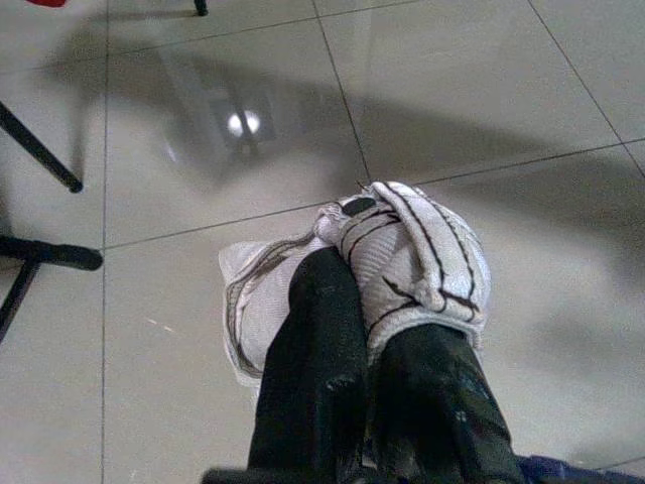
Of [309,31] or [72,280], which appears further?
[309,31]

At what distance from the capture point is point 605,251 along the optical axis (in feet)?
2.750

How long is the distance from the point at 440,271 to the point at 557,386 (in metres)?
0.801

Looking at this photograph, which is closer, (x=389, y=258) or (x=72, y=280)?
(x=389, y=258)

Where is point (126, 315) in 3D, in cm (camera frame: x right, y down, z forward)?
(-38.6, 13.7, 79.5)

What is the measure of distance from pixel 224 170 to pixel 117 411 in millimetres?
517

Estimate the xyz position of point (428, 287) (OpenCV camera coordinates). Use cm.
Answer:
(1.6, 0.7, 6.5)

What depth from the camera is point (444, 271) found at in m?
0.068

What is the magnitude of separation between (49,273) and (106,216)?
0.158m

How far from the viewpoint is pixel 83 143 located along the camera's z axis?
96.0 cm

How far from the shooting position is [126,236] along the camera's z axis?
86.2 cm

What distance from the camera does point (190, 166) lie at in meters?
0.922

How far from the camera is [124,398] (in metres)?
0.736

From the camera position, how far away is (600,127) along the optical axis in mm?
931

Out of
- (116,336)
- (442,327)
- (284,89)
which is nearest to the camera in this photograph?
(442,327)

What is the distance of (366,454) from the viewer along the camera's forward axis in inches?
2.51

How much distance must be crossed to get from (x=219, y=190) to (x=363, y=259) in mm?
863

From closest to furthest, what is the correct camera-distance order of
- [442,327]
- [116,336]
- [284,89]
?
[442,327], [116,336], [284,89]

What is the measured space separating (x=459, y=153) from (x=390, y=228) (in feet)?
2.986

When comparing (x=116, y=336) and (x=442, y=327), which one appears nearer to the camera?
(x=442, y=327)

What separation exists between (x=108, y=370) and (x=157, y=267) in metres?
0.209

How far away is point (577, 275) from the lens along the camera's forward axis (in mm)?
821

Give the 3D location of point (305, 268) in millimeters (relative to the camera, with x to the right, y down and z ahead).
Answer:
(-4, 4, 75)
